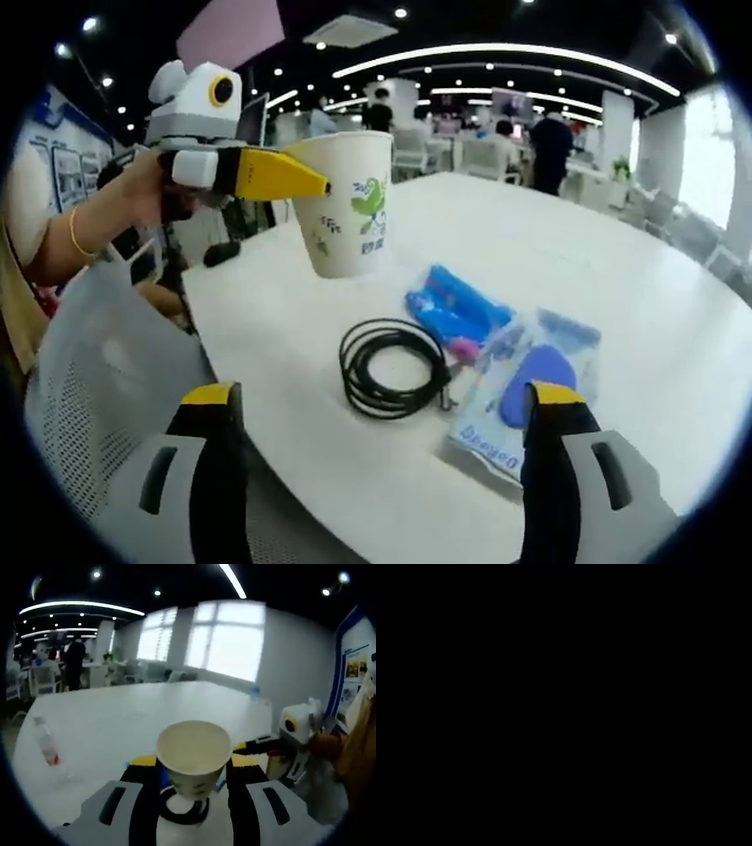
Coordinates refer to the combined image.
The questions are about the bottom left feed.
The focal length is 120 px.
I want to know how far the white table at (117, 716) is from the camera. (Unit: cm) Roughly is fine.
49 cm or so.
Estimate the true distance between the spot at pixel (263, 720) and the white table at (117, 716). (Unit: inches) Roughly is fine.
~36 in
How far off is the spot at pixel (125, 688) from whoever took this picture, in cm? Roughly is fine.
It's roughly 93 cm from the lens.
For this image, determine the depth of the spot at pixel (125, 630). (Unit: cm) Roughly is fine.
Somewhere near 458 cm.
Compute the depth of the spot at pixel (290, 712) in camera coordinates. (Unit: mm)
Maybe 157 mm.
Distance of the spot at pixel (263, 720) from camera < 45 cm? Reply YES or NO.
NO
